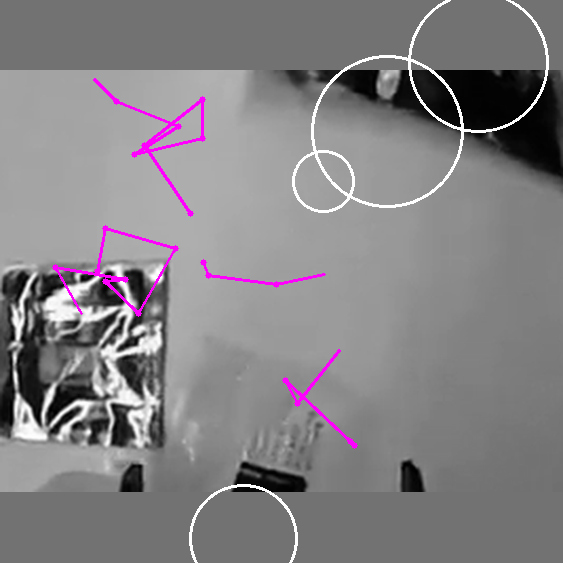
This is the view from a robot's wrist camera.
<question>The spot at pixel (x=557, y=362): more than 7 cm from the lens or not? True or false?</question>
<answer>True.</answer>
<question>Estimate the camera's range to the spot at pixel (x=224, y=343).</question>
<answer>14.1 cm.</answer>
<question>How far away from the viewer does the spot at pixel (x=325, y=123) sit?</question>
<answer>16.4 cm.</answer>
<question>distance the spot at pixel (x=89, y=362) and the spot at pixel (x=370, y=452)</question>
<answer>9.6 cm.</answer>
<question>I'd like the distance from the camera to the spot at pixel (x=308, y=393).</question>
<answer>13.8 cm.</answer>
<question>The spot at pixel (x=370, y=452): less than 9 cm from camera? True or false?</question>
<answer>False.</answer>
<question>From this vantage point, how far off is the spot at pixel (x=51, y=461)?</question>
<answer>12.8 cm.</answer>
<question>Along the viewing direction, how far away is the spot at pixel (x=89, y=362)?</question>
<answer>13.7 cm.</answer>
